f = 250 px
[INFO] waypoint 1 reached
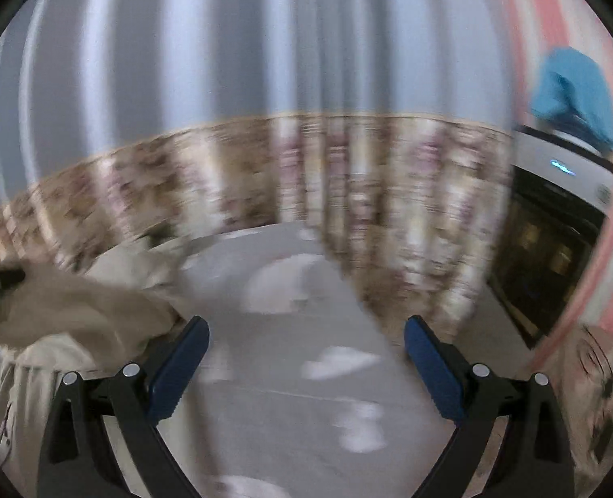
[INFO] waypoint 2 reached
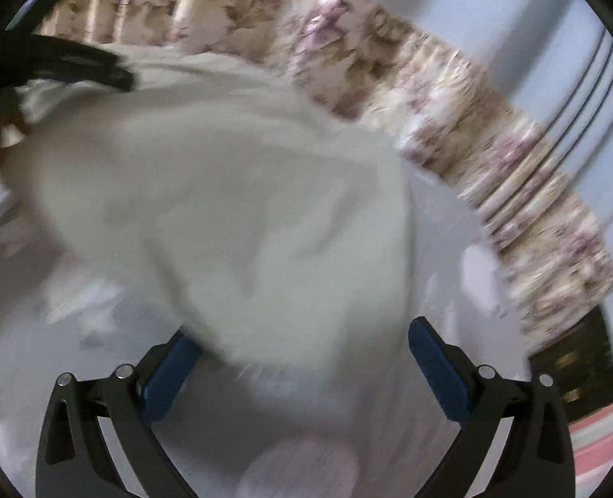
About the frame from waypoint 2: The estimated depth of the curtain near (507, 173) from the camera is 14.8 inches.
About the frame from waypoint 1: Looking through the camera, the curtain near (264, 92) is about 20.0 inches away.
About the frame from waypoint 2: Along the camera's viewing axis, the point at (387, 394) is 4.6 inches out.
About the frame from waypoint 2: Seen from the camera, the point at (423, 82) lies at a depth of 13.9 inches.
